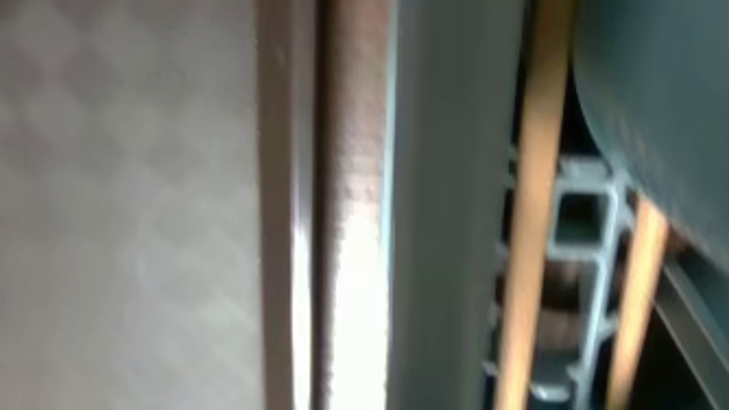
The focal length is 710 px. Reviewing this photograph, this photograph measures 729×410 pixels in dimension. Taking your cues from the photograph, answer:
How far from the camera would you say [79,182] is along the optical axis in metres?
0.17

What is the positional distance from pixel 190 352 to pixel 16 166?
6.2cm

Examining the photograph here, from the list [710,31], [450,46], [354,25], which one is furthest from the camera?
[354,25]

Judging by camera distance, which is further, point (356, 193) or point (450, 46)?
point (356, 193)

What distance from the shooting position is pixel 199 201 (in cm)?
17.2

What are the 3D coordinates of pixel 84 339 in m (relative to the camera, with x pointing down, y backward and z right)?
(0.036, -0.190, -0.075)

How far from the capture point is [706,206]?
0.292ft

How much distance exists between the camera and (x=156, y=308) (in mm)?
184

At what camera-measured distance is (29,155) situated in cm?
17.2

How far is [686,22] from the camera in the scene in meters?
0.09

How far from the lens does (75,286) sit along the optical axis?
0.18 metres

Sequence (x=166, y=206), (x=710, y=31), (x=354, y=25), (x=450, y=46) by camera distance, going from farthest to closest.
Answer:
(x=166, y=206)
(x=354, y=25)
(x=710, y=31)
(x=450, y=46)

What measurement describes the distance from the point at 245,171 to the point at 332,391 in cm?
6.3

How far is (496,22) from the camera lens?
0.06 meters

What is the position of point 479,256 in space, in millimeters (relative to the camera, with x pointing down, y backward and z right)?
(5, -66, 11)

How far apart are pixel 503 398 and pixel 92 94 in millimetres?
113

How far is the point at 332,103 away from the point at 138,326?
80 mm

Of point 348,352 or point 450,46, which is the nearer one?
point 450,46

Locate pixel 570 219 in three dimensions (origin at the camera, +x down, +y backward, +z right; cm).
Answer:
(0.3, -14.6, 4.3)

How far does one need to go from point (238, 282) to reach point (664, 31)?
0.12 metres

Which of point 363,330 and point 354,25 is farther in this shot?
point 363,330

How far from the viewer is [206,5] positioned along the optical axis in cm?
15.6
